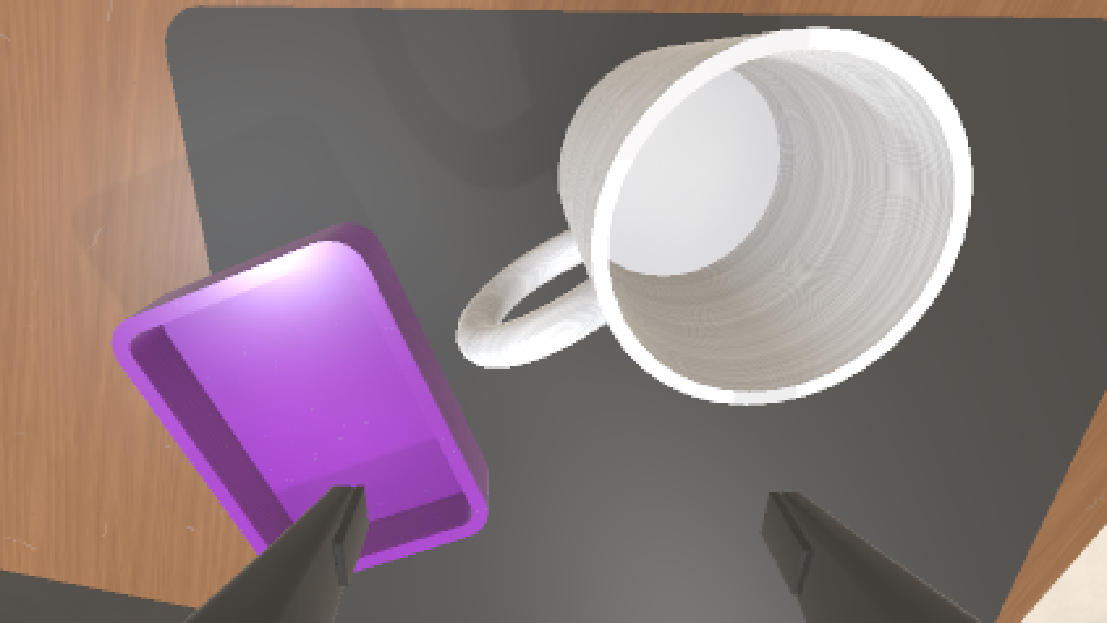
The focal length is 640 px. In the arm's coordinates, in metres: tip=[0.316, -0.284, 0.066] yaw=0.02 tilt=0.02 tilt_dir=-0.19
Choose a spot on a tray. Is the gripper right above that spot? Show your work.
Tray: at (312, 393)
Going straight down, the gripper lands at: (544, 351)
Error right in the image ~ -0.079 m
Error up in the image ~ -0.014 m
Image right, in the arm's axes = (cos(yaw), sin(yaw)) = (cos(0.02), sin(0.02)) = (1.000, 0.020)
Image up, in the arm's axes = (-sin(yaw), cos(yaw)) = (-0.020, 1.000)
Move = error right * image right + error up * image up = -0.079 * (1.000, 0.020) + (-0.014) * (-0.020, 1.000) = (-0.079, -0.016) m
New position = tip + move = (0.316, -0.284) + (-0.079, -0.016) = (0.237, -0.300) m
Length of the move = sqrt((-0.079)**2 + (-0.016)**2) = 0.081 m
Lined up (within 0.02 m)? 0.081 >= 0.02, so no
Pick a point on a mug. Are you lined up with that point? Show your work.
Mug: at (747, 215)
Going straight down, the gripper lands at: (544, 351)
Error right in the image ~ 0.060 m
Error up in the image ~ 0.047 m
Image right, in the arm's axes = (cos(yaw), sin(yaw)) = (cos(0.02), sin(0.02)) = (1.000, 0.020)
Image up, in the arm's axes = (-sin(yaw), cos(yaw)) = (-0.020, 1.000)
Move = error right * image right + error up * image up = 0.060 * (1.000, 0.020) + 0.047 * (-0.020, 1.000) = (0.059, 0.048) m
New position = tip + move = (0.316, -0.284) + (0.059, 0.048) = (0.375, -0.236) m
Length of the move = sqrt(0.059**2 + 0.048**2) = 0.076 m
Lined up (within 0.02 m)? 0.076 >= 0.02, so no
